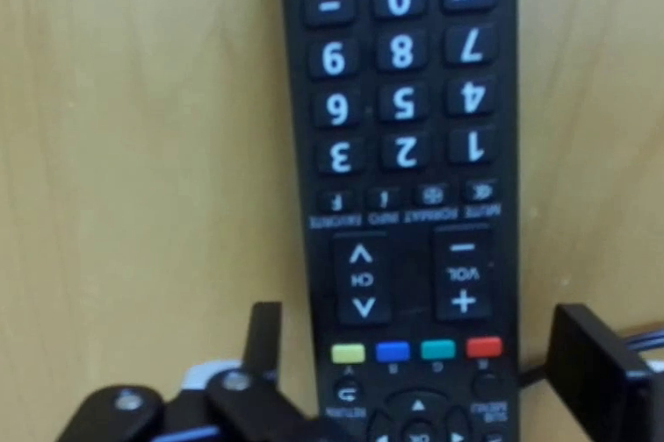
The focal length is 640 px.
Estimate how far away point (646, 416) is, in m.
0.107
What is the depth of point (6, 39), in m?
0.171
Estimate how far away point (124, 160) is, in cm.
17.7
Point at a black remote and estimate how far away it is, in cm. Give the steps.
Location: (401, 22)
Edges: (302, 217), (516, 216)
Span in pixels = √((516 − 302)² + (217 − 216)²) = 214 px
Real span ≈ 4.8 cm
Depth = focal length × real span ÷ span in pixels = 640 × 4.8 ÷ 214 = 14.4 cm
